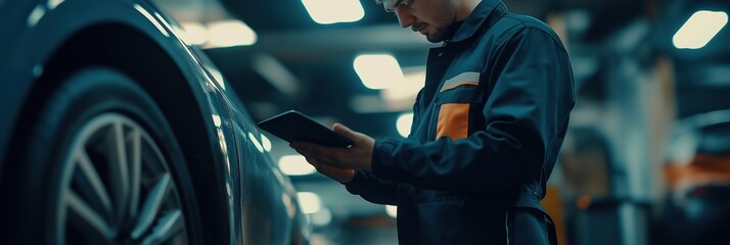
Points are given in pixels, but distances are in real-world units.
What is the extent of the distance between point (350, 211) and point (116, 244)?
21631mm

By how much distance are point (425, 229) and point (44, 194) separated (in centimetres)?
72

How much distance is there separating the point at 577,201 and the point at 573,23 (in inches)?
178

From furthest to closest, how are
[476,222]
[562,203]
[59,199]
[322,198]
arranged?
[322,198]
[562,203]
[476,222]
[59,199]

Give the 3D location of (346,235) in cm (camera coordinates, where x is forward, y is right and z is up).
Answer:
(2166, -46, -272)

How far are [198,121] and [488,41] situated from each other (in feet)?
1.74

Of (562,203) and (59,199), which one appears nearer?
(59,199)

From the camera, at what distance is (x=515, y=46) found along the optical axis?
1.54m

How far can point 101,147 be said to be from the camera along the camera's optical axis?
50.1 inches

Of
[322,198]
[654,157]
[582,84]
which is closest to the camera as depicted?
[654,157]

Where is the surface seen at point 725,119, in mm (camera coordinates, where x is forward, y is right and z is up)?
(6953, 2784, 20)

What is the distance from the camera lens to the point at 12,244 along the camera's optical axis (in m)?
1.05

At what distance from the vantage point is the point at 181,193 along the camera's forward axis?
58.1 inches

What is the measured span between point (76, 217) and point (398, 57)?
9813 millimetres

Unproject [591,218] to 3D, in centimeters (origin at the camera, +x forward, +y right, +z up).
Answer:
(632, 159, -68)

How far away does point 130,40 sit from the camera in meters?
1.36

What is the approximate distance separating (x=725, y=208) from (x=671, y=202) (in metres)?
0.86

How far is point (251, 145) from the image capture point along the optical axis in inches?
74.8

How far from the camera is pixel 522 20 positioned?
160cm

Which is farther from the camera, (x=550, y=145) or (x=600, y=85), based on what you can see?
(x=600, y=85)

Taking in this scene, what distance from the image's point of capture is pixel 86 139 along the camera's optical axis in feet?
3.97

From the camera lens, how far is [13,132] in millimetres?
1025
